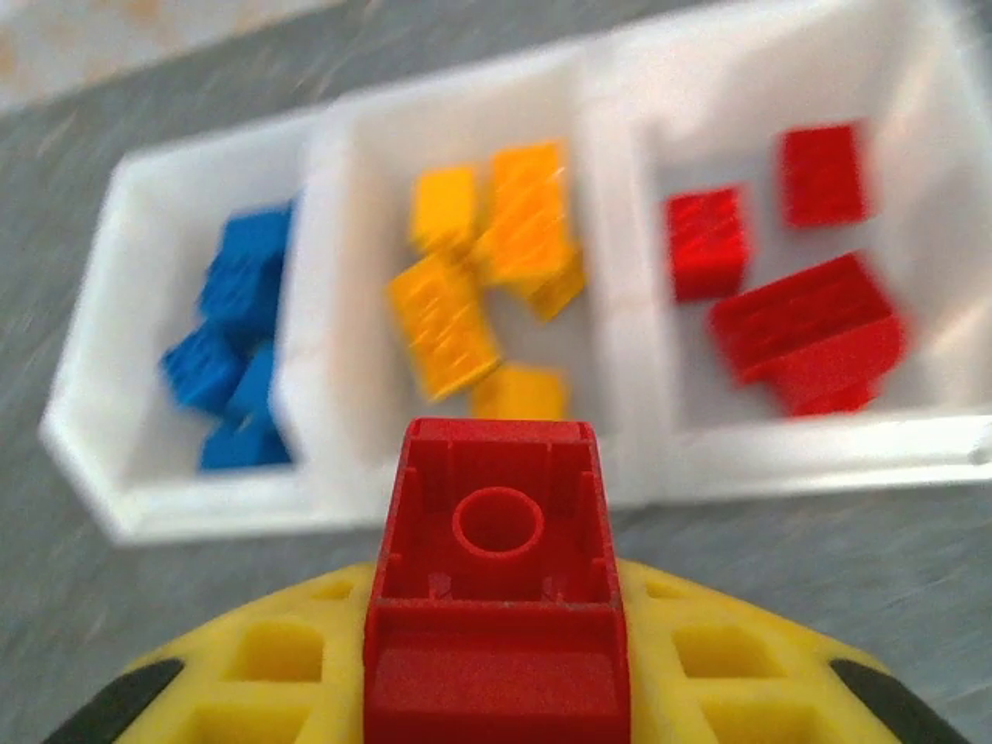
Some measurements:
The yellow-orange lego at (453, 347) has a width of three centimetres.
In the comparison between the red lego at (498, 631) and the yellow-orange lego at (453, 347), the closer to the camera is the red lego.
